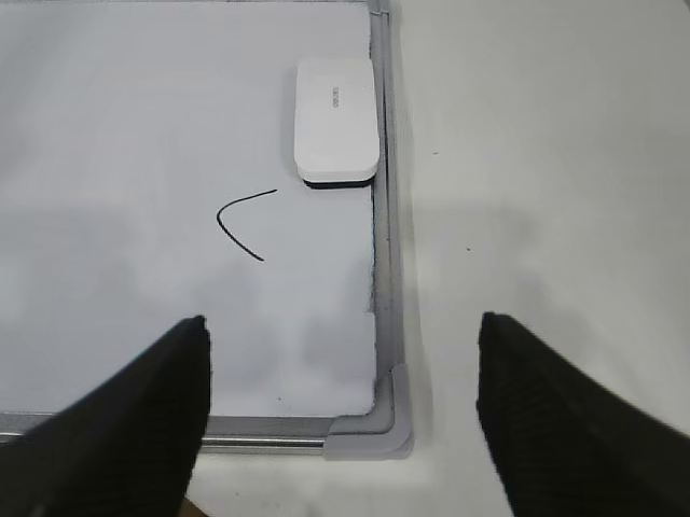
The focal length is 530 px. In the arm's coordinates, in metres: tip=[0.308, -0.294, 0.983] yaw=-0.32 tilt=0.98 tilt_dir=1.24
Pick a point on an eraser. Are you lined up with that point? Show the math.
Eraser: pixel (336, 119)
Going straight down, the gripper lands at: (334, 474)
Gap right in the image: about 0.003 m
Gap up in the image: about 0.238 m
Image right, in the arm's axes = (cos(yaw), sin(yaw)) = (cos(-0.32), sin(-0.32)) = (0.949, -0.315)
Image up, in the arm's axes = (-sin(yaw), cos(yaw)) = (0.315, 0.949)
Move = gap right * image right + gap up * image up = 0.003 * (0.949, -0.315) + 0.238 * (0.315, 0.949) = (0.078, 0.225) m
Goal = tip + move = (0.308, -0.294) + (0.078, 0.225) = (0.386, -0.069) m
Length of the move = sqrt(0.078^2 + 0.225^2) = 0.238 m
Lined up (within 0.02 m)? 0.238 >= 0.02, so no
